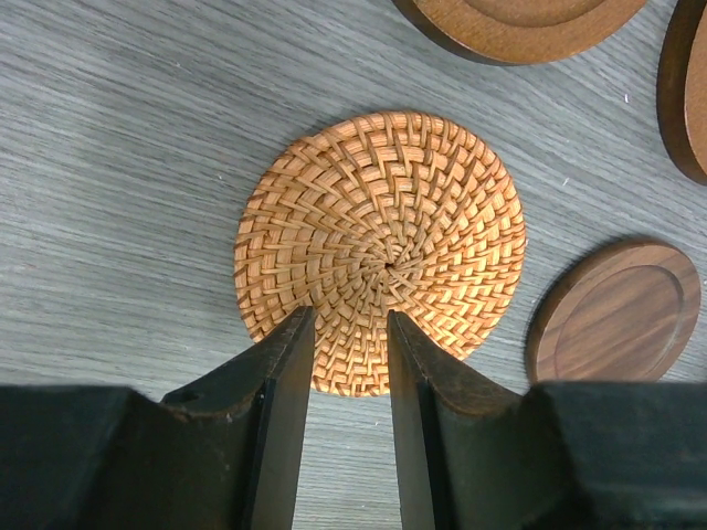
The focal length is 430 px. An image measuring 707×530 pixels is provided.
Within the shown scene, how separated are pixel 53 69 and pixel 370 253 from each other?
0.103 meters

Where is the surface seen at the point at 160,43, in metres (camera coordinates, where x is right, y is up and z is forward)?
(-0.052, 0.060, 0.115)

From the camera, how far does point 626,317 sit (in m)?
0.192

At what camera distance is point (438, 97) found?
0.458 feet

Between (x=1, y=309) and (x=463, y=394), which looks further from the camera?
(x=1, y=309)

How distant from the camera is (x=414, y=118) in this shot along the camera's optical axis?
0.135 metres

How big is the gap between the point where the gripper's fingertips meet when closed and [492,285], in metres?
0.056

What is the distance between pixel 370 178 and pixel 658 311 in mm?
154

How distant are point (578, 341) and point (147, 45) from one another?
0.195 metres

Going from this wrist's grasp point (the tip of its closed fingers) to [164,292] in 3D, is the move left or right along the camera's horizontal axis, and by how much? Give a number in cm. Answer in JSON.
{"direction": "left", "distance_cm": 6.0}

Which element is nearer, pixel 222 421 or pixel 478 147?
pixel 222 421

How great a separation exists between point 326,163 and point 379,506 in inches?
6.48

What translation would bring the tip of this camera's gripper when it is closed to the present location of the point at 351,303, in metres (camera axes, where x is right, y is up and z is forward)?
(0.002, 0.004, 0.003)

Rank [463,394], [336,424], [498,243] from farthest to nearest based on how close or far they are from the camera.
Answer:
[336,424]
[498,243]
[463,394]

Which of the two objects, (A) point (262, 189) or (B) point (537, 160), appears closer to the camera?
(A) point (262, 189)

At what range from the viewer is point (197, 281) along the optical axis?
0.142m

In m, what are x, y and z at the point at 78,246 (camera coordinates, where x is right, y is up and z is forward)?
(-0.083, 0.006, 0.129)

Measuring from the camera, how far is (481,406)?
0.067m

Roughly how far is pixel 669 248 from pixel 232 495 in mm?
198

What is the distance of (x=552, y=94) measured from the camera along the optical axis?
5.88 inches

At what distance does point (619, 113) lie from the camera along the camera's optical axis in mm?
159

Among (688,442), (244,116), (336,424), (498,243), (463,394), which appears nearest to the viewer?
(688,442)

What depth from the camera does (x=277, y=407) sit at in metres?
0.084

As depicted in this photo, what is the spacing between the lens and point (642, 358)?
20.5 centimetres

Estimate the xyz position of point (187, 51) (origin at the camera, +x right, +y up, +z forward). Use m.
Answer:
(-0.046, 0.059, 0.117)

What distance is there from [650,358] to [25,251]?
25.7cm

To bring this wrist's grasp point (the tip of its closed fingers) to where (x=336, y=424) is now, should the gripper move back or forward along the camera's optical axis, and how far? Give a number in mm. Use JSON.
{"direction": "forward", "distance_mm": 30}
